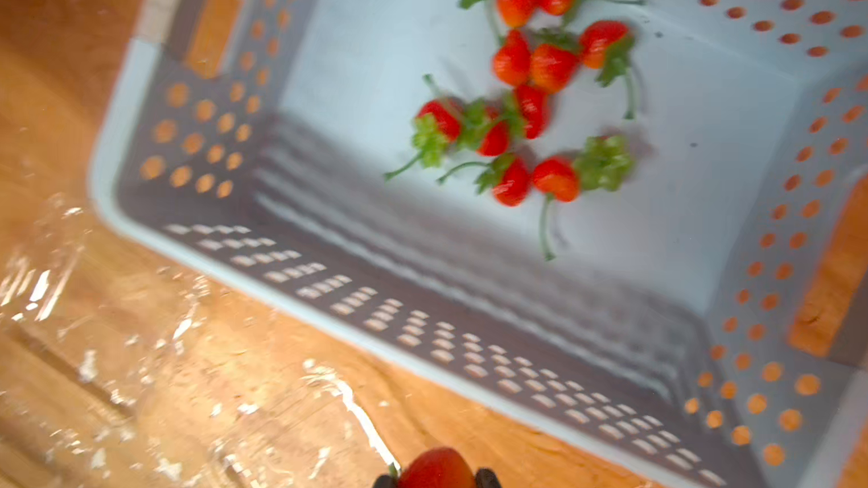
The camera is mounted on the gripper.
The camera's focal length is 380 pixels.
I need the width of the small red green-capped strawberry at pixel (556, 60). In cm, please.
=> 2.5 cm.
